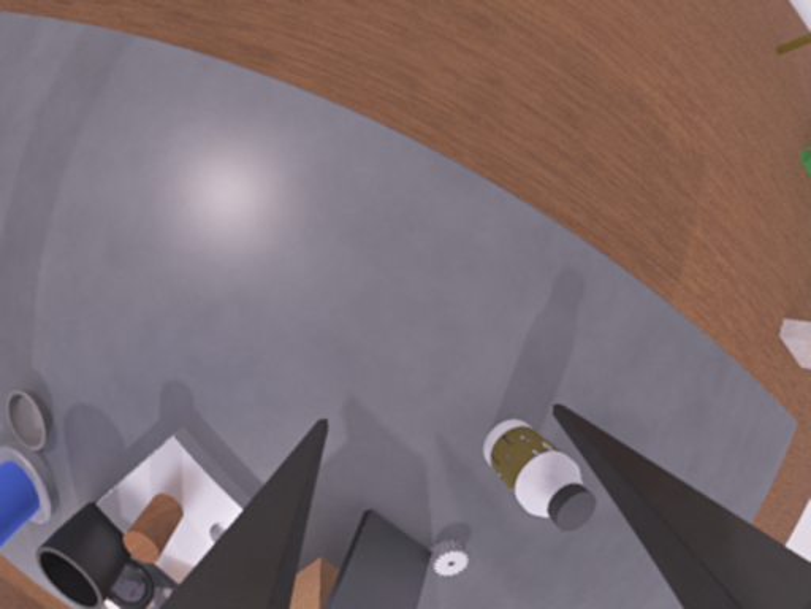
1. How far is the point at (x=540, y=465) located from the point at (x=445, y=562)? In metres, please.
0.147
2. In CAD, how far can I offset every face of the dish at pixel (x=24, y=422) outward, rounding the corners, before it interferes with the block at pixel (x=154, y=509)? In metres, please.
0.075
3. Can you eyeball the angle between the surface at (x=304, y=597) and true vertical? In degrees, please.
0
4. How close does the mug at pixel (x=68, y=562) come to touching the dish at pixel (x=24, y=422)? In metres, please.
0.068
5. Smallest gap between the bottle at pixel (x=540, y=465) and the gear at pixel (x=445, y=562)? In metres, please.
0.082
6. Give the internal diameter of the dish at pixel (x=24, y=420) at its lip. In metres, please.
0.052
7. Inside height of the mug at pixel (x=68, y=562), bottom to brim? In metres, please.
0.084
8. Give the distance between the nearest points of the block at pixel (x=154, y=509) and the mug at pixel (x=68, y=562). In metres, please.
0.006
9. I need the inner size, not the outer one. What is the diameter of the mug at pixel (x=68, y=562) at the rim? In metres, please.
0.064
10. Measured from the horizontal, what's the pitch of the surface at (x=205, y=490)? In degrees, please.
0
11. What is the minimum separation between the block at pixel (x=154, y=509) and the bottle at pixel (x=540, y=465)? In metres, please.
0.186
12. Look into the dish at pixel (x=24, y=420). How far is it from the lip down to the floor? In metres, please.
0.012
